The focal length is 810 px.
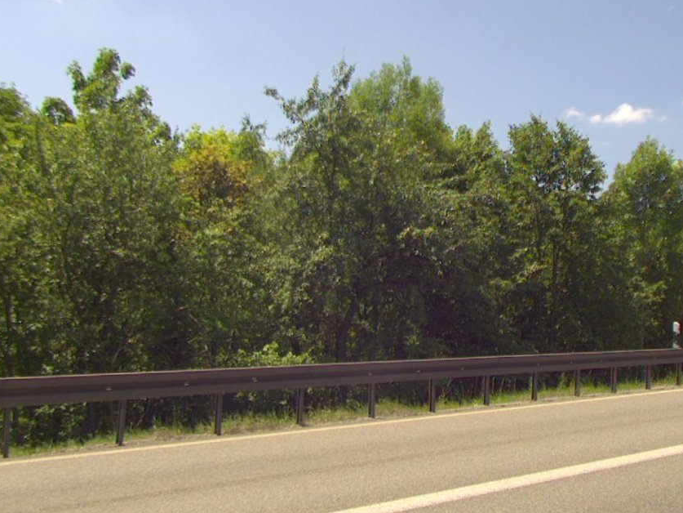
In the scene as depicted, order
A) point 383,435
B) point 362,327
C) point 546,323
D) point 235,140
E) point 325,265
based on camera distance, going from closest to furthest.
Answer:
point 383,435 < point 325,265 < point 362,327 < point 235,140 < point 546,323

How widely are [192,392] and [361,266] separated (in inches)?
454

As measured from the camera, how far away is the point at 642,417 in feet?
37.8

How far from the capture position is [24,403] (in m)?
8.72

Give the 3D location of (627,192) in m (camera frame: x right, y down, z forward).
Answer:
(9.80, -2.09, 27.54)

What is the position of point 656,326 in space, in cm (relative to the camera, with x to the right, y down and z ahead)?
(1212, 256, 3062)

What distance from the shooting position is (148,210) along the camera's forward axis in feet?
58.5

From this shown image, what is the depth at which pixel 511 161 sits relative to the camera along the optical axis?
27548 millimetres

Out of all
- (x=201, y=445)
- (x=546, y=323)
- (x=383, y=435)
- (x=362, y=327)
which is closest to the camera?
(x=201, y=445)

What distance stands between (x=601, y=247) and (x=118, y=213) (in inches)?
642

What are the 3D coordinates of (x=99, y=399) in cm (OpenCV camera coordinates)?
(-275, 157, 926)

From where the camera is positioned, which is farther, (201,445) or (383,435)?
(383,435)

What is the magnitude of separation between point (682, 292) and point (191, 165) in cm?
2132

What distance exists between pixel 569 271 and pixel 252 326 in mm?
13012

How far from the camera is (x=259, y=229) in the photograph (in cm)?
2402

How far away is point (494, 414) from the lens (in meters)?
11.8

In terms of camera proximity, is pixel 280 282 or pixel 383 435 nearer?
pixel 383 435

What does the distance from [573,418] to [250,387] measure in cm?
459

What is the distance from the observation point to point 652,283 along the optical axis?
95.7 feet

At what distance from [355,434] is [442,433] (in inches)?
44.0

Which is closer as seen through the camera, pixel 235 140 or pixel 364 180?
pixel 364 180

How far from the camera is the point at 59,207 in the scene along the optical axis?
1616 centimetres

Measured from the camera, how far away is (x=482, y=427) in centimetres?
1037
